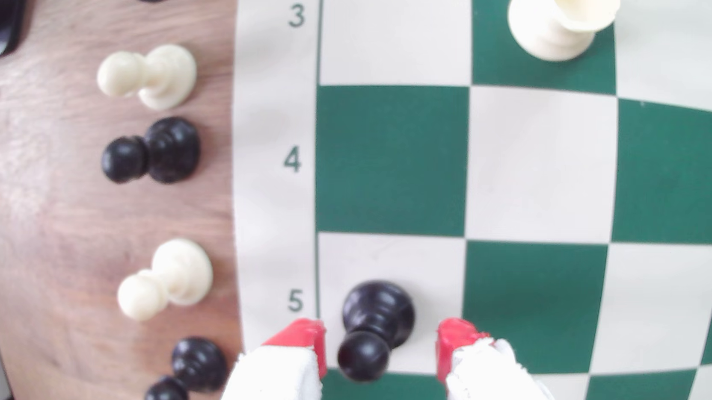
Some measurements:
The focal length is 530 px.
Input: camera to the spot at pixel <162, 65> distance pls
[inches] Round it. Say it as you would aloud.
Output: Five inches.
Input: Find the depth of the pawn at <376, 316>. [inches] Round it. Say it as you would aloud.
Output: Five inches.
